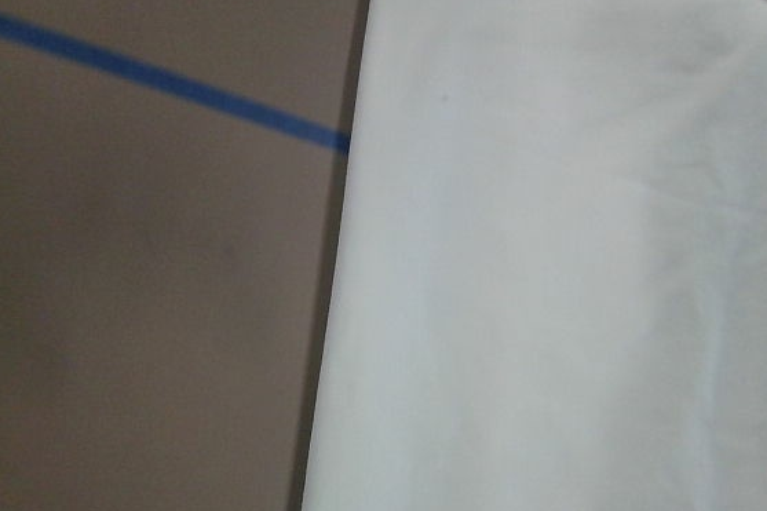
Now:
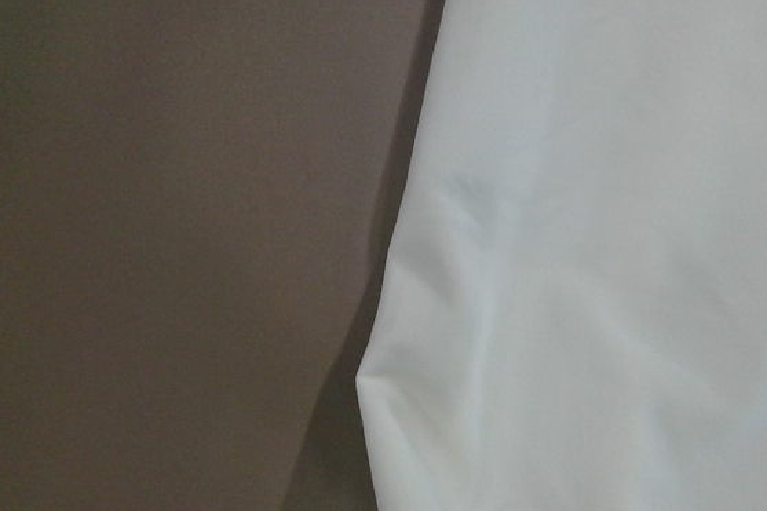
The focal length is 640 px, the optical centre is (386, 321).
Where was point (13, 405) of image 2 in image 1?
out of view
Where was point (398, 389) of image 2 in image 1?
out of view
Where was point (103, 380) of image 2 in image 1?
out of view
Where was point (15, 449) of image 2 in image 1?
out of view
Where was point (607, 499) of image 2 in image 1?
out of view
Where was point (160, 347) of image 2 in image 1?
out of view
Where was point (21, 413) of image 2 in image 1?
out of view
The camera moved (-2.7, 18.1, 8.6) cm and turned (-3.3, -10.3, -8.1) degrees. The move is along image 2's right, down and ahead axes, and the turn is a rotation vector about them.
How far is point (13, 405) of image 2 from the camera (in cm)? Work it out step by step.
Same point in image 1: out of view, so can't triangulate
Depth by eye ≈ 18.8 cm
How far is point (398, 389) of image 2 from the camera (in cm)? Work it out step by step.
Same point in image 1: out of view, so can't triangulate
Depth by eye ≈ 19.2 cm
